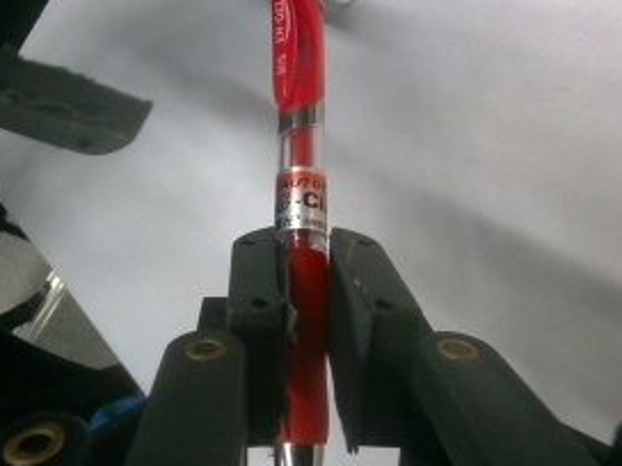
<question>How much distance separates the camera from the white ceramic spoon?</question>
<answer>Not in the image</answer>
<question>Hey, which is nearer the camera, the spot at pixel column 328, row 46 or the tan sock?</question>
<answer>No tan sock in view</answer>
